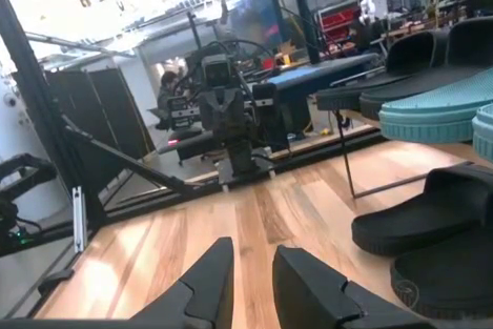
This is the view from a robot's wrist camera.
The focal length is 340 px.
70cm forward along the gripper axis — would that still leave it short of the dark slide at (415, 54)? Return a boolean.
false
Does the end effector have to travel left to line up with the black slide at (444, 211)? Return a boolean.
false
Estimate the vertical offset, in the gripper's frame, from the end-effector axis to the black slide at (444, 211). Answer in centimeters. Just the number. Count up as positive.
-10.0
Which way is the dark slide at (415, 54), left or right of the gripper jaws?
right
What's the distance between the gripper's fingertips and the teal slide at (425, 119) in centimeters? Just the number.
17.9
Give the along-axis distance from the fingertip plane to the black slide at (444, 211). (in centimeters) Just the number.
24.9
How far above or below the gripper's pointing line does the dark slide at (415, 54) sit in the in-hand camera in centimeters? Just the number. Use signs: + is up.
6.6
